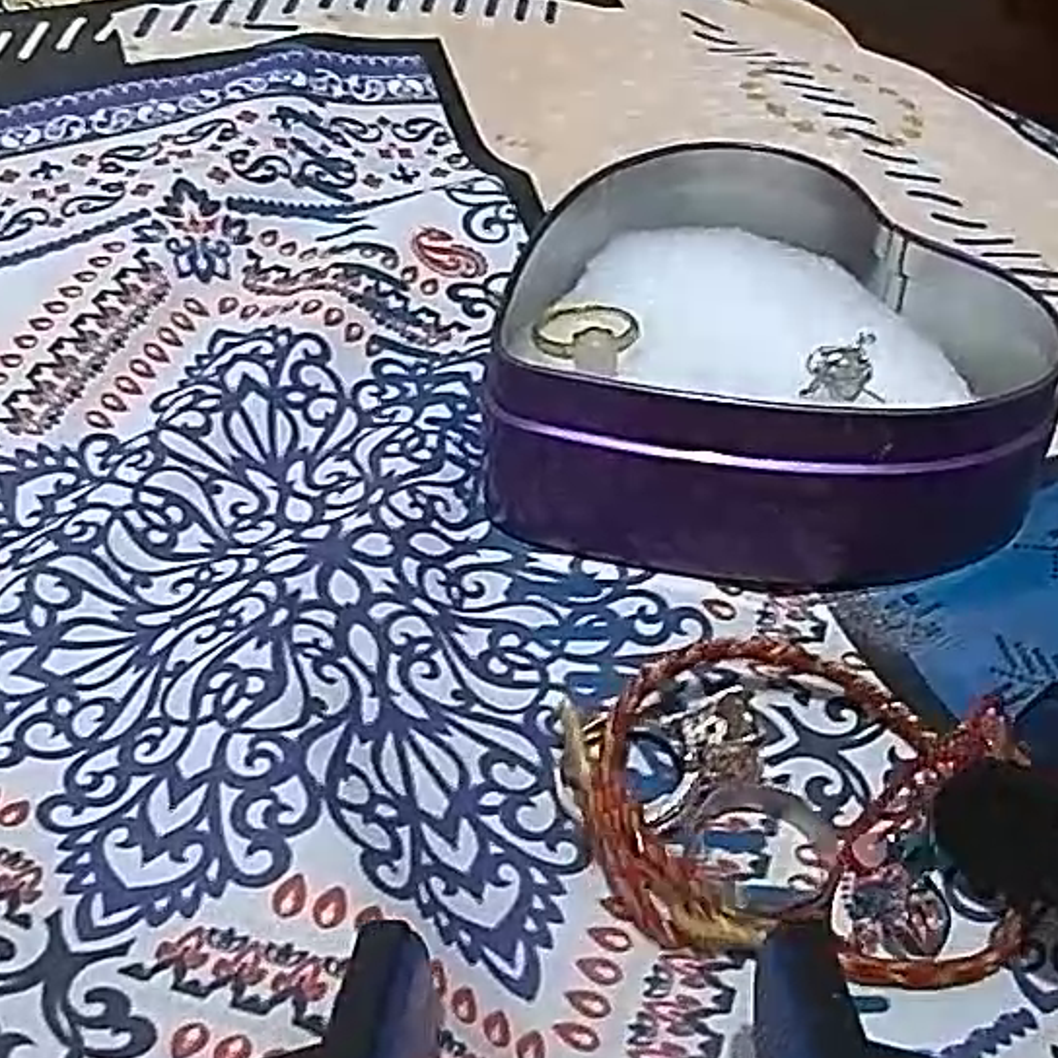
**Question:** What width must the gripper clear to close on the purple heart-shaped box?
**Answer:** 9.3cm

**Question:** At what distance from the camera does the purple heart-shaped box appear?
**Answer:** 18.1cm

